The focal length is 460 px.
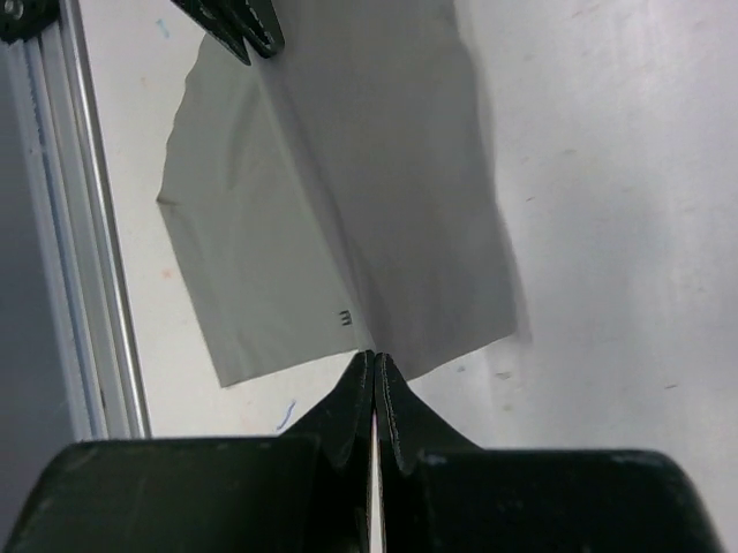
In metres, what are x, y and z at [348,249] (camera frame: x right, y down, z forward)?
(-0.010, -0.012, 0.157)

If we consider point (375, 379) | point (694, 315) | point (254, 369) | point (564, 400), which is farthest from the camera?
point (254, 369)

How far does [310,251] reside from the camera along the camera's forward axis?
25.1 cm

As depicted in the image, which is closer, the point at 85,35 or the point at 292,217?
the point at 292,217

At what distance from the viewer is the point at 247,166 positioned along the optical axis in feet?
0.875

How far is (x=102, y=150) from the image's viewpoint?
32.9 cm

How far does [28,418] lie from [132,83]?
31.2 cm

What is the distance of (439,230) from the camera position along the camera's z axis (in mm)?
207

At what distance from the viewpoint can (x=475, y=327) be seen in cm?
20.8

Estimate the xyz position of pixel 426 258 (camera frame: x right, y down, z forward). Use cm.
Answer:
(2.2, -1.1, 20.6)

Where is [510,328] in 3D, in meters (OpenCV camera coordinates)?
(0.059, 0.020, 0.204)

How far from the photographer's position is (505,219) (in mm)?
200

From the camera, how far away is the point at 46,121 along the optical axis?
13.79 inches

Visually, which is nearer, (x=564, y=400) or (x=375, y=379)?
(x=375, y=379)

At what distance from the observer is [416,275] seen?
203mm

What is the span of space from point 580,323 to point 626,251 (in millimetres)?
34

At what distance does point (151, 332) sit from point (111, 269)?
60 millimetres

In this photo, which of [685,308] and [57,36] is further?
[57,36]

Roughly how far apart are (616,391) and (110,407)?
35.0 centimetres

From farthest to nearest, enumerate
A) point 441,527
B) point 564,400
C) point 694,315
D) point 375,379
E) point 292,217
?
point 292,217 > point 564,400 > point 694,315 > point 375,379 > point 441,527

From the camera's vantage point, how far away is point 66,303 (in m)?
0.357

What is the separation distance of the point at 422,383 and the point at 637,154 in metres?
0.137

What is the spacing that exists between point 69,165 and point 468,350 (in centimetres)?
33.2
